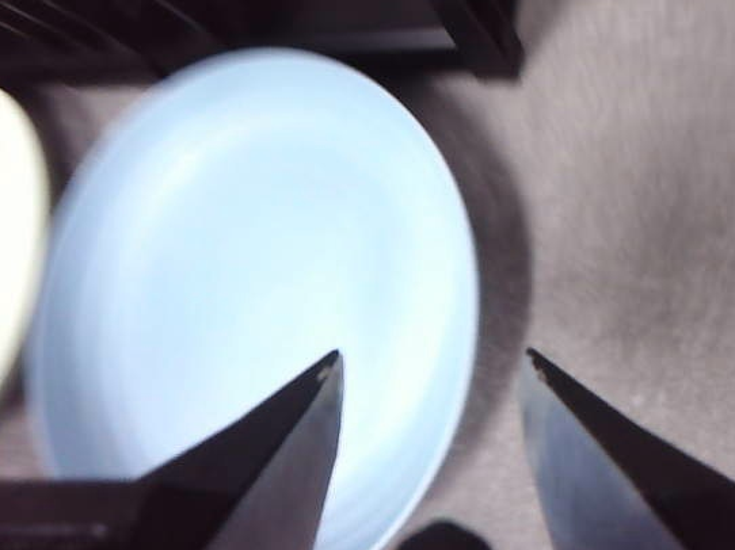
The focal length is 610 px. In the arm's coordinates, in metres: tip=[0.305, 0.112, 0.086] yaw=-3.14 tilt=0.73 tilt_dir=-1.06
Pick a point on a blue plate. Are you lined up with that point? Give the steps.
Blue plate: pixel (254, 297)
Going straight down, the gripper lands at: (526, 380)
Error right in the image ≈ -0.116 m
Error up in the image ≈ 0.035 m
Image right, in the arm's axes = (cos(yaw), sin(yaw)) = (cos(-3.14), sin(-3.14)) = (-1.000, -0.002)
Image up, in the arm's axes = (-sin(yaw), cos(yaw)) = (0.002, -1.000)
Move = error right × image right + error up × image up = -0.116 × (-1.000, -0.002) + 0.035 × (0.002, -1.000) = (0.116, -0.035) m
New position = tip + move = (0.305, 0.112) + (0.116, -0.035) = (0.421, 0.077) m
Length of the move = √(0.116² + (-0.035)²) = 0.121 m
Lined up (within 0.02 m)? 0.121 ≥ 0.02, so no
